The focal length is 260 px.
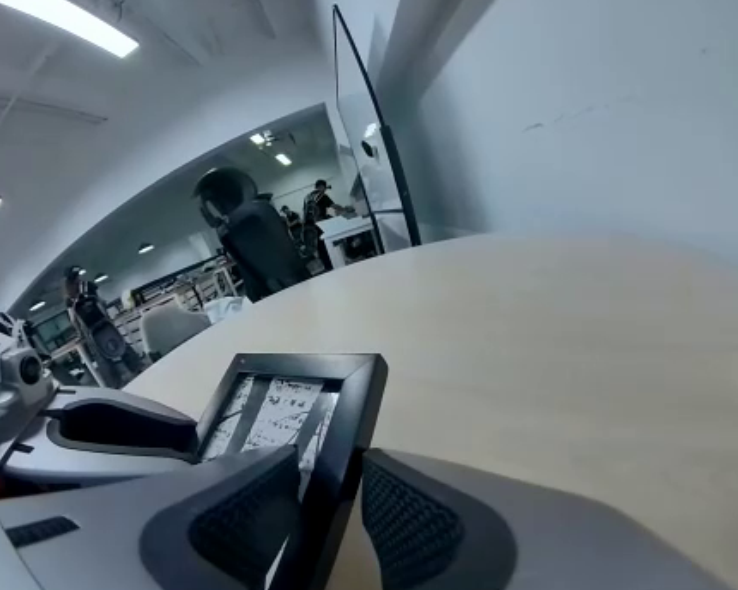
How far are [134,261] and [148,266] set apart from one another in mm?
309

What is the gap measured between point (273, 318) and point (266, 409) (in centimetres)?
41.6

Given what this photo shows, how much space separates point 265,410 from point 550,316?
0.900 ft

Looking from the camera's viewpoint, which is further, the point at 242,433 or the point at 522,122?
the point at 522,122

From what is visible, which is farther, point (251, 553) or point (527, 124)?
point (527, 124)

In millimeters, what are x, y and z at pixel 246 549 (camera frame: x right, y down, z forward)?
(-37, 83, 55)

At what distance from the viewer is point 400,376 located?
0.749 feet

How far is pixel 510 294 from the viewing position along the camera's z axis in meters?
0.318

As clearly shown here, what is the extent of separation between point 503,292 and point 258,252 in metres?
0.825

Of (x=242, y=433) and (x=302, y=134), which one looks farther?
(x=302, y=134)

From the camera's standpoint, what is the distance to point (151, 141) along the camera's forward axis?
2.322 metres

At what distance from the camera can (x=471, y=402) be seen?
0.176 meters

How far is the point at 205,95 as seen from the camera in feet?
7.475

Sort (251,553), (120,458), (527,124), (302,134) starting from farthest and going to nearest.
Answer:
(302,134), (527,124), (120,458), (251,553)

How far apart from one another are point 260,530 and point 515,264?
459mm

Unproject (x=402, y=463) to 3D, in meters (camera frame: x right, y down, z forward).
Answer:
(0.014, 0.062, 0.085)

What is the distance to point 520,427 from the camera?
0.142 meters

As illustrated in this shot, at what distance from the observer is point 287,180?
3.843 m

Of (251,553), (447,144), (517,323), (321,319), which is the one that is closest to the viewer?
(251,553)

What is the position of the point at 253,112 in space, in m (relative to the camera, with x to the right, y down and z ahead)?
(-1.241, -2.130, 2.469)

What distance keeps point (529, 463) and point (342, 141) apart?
3.211 m

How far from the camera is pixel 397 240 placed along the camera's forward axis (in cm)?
288.9

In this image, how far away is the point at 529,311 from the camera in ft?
0.875
